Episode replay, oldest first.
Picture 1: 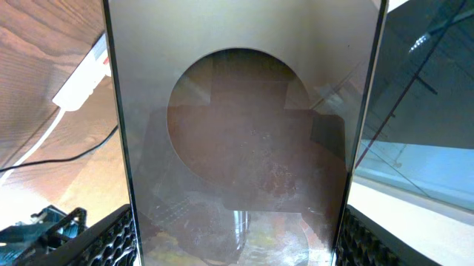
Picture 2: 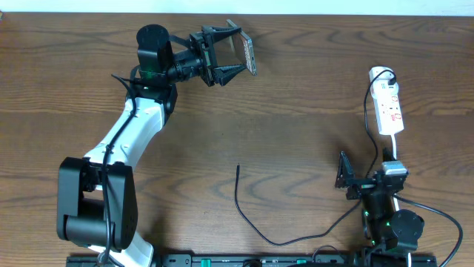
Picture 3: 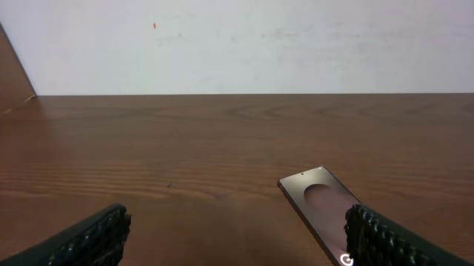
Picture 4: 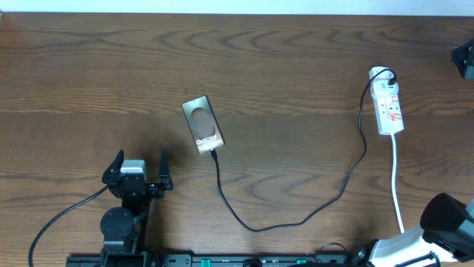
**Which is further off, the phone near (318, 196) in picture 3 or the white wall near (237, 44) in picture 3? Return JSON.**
{"answer": "white wall"}

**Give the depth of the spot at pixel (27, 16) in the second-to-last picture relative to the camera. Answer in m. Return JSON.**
{"answer_m": 0.530}

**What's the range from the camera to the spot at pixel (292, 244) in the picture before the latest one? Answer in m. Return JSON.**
{"answer_m": 0.262}

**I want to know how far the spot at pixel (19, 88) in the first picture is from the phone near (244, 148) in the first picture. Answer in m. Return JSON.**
{"answer_m": 0.432}

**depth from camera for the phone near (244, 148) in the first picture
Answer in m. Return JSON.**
{"answer_m": 0.083}

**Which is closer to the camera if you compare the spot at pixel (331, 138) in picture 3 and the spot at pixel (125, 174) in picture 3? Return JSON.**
{"answer": "spot at pixel (125, 174) in picture 3"}

